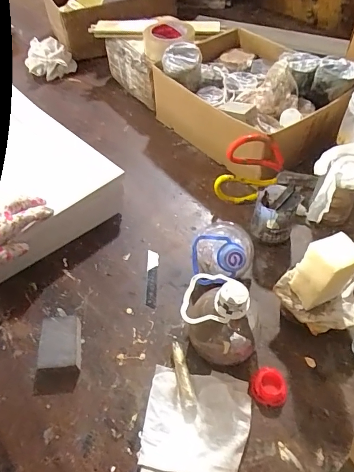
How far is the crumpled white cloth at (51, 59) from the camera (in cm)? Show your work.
Opposite edges: (24, 63), (77, 63)
True size ≈ 13.6 cm
Size in the image = 77 - 24 = 53 px
Focal length ≈ 370 px
Depth = focal length * true size / size in the image = 370 * 13.6 / 53 = 94.9 cm
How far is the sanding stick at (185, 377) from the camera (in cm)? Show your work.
Opposite edges: (174, 341), (193, 422)
True size ≈ 10.3 cm
Size in the image = sqrt((193 - 174)^2 + (422 - 341)^2) = 83 px
Depth = focal length * true size / size in the image = 370 * 10.3 / 83 = 45.9 cm
